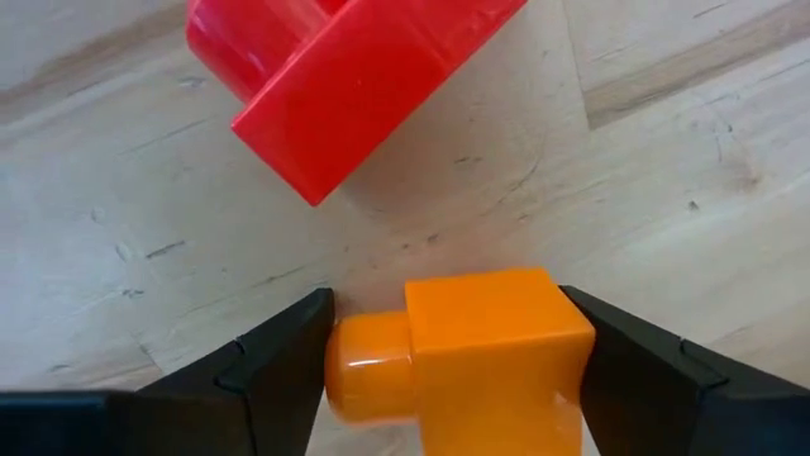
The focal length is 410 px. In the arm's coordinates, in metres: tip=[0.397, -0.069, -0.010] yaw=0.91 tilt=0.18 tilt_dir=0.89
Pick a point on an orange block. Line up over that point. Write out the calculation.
Orange block: pixel (487, 348)
Going straight down, the gripper lands at: (446, 303)
Offset right in the picture ~ 0.001 m
Offset up in the picture ~ 0.005 m (measured in the arm's xy plane; from this camera angle, the point appears below the landing spot)
Picture right, in the arm's axes = (cos(yaw), sin(yaw)) = (cos(0.91), sin(0.91)) = (0.614, 0.790)
Picture up, in the arm's axes = (-sin(yaw), cos(yaw)) = (-0.790, 0.614)
Move = offset right * picture right + offset up * picture up = 0.001 * (0.614, 0.790) + 0.005 * (-0.790, 0.614) = (-0.003, 0.004) m
Goal = tip + move = (0.397, -0.069) + (-0.003, 0.004) = (0.394, -0.065) m
Distance to move = sqrt((-0.003)**2 + 0.004**2) = 0.005 m
Lined up before the move (within 0.02 m)? 0.005 < 0.02, so yes
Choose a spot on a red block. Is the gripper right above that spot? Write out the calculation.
Red block: pixel (361, 76)
Going straight down, the gripper lands at: (446, 303)
Offset right in the picture ~ -0.022 m
Offset up in the picture ~ 0.056 m
Picture right, in the arm's axes = (cos(yaw), sin(yaw)) = (cos(0.91), sin(0.91)) = (0.614, 0.790)
Picture up, in the arm's axes = (-sin(yaw), cos(yaw)) = (-0.790, 0.614)
Move = offset right * picture right + offset up * picture up = -0.022 * (0.614, 0.790) + 0.056 * (-0.790, 0.614) = (-0.058, 0.017) m
Goal = tip + move = (0.397, -0.069) + (-0.058, 0.017) = (0.339, -0.052) m
Distance to move = sqrt((-0.058)**2 + 0.017**2) = 0.060 m
Lined up (within 0.02 m)? 0.060 >= 0.02, so no
